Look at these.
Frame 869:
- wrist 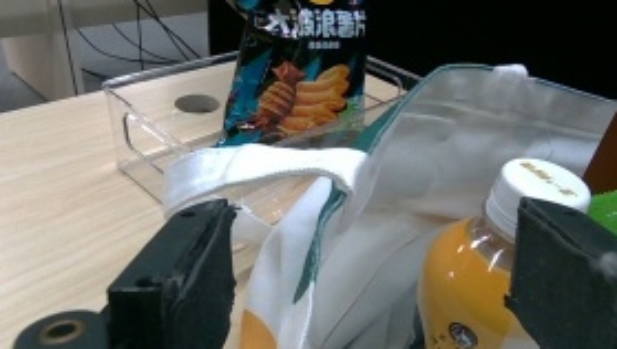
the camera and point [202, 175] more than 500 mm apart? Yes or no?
no
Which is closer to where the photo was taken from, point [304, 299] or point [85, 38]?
point [304, 299]
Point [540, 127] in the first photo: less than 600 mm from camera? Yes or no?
yes
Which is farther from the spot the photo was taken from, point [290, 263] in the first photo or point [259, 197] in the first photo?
point [259, 197] in the first photo
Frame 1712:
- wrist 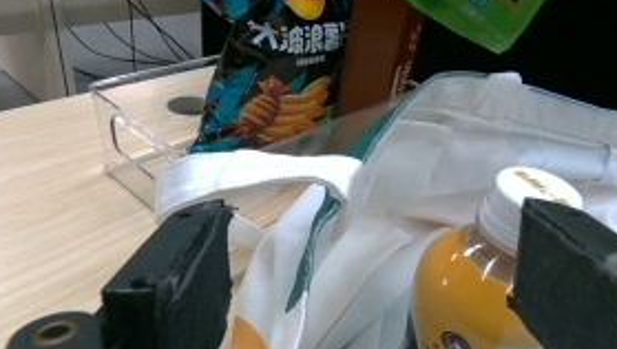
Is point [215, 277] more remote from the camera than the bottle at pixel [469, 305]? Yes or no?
no
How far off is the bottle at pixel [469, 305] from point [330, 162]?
76 mm
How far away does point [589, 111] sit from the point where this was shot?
327 mm
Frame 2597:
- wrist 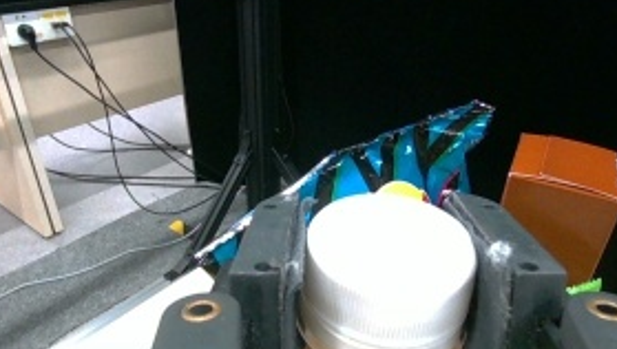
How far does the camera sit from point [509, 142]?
1051 mm
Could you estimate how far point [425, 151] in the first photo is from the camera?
320 mm
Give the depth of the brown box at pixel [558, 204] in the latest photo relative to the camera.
210 mm
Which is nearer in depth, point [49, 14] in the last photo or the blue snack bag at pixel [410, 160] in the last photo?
the blue snack bag at pixel [410, 160] in the last photo
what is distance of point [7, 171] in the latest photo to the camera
1529 mm
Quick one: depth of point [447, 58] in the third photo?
1070 mm
